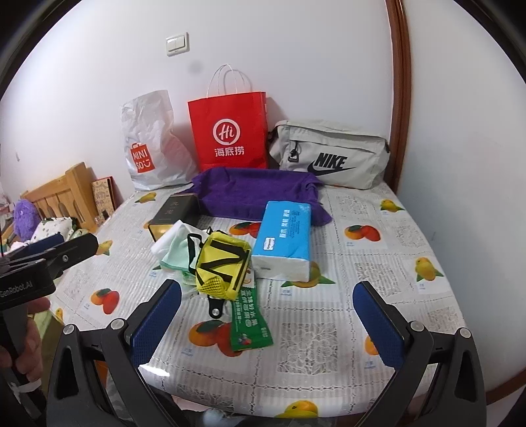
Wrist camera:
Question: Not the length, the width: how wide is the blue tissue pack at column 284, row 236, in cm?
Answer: 8.8cm

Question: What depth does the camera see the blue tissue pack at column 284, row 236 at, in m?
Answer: 0.323m

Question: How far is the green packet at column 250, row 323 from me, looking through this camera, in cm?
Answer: 26.0cm

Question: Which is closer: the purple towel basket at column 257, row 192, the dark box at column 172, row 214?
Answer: The dark box

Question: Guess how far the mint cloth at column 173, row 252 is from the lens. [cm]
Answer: 31.3cm

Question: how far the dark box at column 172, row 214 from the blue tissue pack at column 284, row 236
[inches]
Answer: 9.3in

